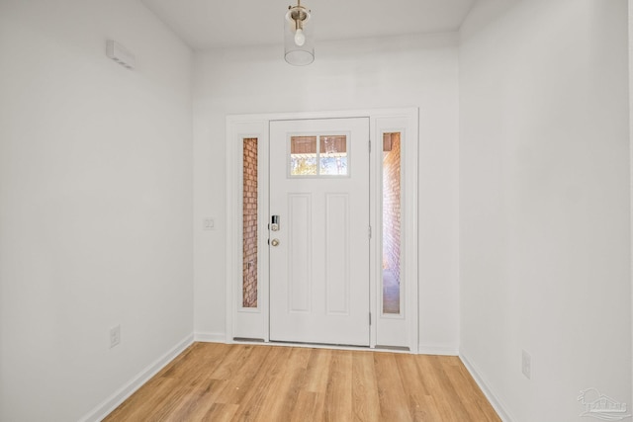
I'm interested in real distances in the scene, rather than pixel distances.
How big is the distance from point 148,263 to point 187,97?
4.96 feet

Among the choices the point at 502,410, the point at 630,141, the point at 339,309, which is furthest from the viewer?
the point at 339,309

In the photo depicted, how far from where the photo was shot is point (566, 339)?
1327 millimetres

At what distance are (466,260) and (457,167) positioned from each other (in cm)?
77

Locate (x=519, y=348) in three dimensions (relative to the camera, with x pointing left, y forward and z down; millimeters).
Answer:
(-1081, 1695, 731)

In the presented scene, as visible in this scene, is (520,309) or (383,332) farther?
(383,332)

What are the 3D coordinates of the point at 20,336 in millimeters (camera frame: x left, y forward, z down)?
(1314, 1414, 557)

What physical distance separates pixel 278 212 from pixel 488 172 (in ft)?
5.50

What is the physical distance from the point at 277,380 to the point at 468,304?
153cm

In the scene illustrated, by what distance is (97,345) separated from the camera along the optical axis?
185 centimetres

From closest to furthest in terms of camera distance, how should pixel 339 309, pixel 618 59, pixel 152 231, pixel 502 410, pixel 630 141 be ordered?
pixel 630 141 < pixel 618 59 < pixel 502 410 < pixel 152 231 < pixel 339 309

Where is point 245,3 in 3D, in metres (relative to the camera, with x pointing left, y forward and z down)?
(0.51, 2.28, -1.49)

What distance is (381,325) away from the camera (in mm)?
2744

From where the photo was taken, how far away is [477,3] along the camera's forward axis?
2.25m

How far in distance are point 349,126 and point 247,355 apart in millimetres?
2114

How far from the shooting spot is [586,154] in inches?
47.6

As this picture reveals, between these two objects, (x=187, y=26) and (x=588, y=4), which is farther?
(x=187, y=26)

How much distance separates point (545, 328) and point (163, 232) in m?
2.50

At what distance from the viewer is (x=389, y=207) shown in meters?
2.75

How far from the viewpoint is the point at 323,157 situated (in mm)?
2814

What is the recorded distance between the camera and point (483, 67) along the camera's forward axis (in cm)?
217

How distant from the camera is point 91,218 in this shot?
1812 millimetres

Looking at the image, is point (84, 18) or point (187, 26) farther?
point (187, 26)
